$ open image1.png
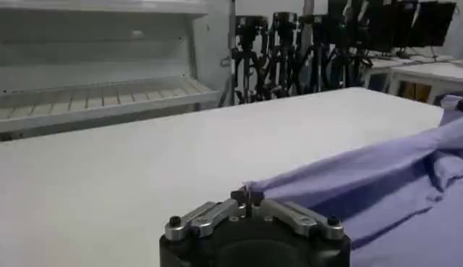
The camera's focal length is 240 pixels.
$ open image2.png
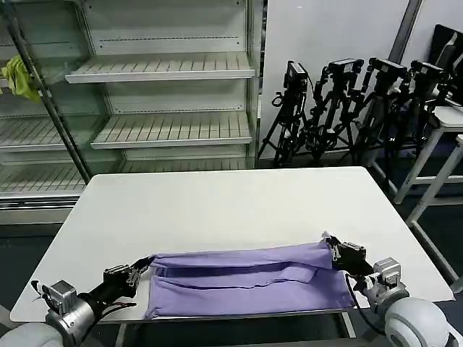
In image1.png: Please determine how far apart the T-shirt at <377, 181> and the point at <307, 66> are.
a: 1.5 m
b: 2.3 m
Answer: a
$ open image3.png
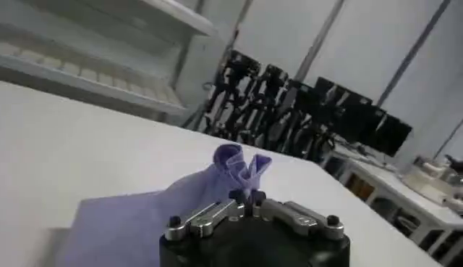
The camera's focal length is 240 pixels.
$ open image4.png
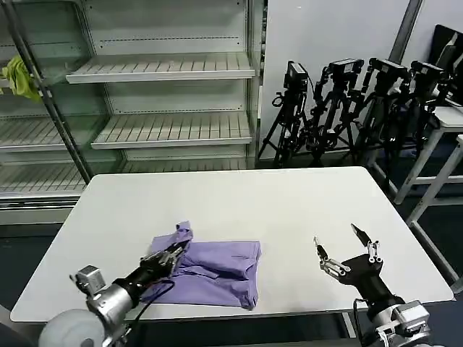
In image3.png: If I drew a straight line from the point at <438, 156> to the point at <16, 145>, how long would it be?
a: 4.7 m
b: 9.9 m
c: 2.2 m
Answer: a
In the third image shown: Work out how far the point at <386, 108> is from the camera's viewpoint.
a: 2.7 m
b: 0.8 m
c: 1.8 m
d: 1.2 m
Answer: a
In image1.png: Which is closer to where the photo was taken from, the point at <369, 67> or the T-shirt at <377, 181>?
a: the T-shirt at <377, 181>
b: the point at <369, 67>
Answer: a
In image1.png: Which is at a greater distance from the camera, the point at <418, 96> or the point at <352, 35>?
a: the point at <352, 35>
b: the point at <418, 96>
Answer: b
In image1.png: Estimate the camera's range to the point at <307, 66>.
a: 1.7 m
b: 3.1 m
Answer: a
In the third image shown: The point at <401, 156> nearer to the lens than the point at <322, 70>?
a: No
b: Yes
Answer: a
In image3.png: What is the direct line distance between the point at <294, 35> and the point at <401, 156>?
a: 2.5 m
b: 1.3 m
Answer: a
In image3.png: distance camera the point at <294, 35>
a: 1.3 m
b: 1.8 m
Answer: b
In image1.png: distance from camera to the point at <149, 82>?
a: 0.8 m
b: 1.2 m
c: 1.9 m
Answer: b
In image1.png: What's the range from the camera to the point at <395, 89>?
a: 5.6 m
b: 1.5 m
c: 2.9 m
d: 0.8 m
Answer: b
